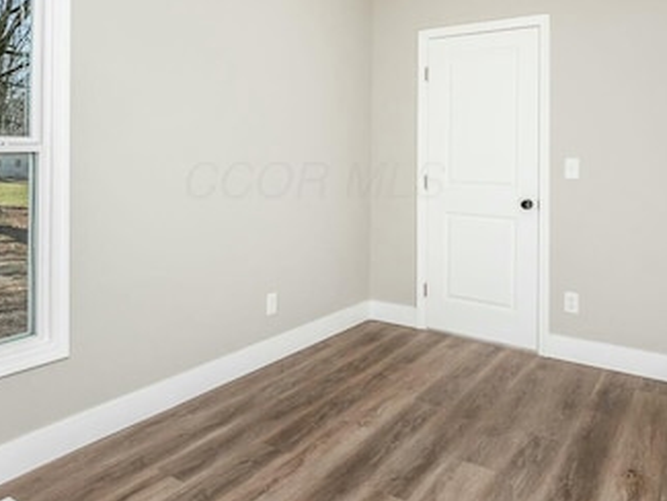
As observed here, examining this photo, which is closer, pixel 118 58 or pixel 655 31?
pixel 118 58

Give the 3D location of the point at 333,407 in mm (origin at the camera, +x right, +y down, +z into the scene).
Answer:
(-6, 767, 3168)

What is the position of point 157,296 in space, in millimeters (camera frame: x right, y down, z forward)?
(-862, 210, 2974)

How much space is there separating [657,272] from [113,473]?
299cm

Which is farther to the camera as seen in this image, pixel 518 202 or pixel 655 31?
pixel 518 202

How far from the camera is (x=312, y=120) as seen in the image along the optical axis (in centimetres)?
391

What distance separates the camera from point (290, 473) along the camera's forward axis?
8.38 ft

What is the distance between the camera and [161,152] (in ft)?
9.50

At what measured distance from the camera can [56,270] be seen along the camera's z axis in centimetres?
251

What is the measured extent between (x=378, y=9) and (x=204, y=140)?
2.01 metres

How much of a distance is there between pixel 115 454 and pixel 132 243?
2.96 ft

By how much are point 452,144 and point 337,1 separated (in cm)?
127

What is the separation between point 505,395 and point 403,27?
2561mm

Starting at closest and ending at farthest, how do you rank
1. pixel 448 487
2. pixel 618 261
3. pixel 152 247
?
pixel 448 487
pixel 152 247
pixel 618 261

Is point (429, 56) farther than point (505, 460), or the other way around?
point (429, 56)

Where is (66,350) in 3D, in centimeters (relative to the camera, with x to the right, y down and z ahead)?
(-112, 40, 258)

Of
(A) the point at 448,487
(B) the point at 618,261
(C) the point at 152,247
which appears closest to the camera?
(A) the point at 448,487

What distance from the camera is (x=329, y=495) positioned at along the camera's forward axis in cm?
240

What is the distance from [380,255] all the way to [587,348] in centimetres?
152

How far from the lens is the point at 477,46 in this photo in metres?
3.97

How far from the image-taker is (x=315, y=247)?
405 cm

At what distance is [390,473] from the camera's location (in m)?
2.57

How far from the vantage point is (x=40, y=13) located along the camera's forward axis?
7.76 ft
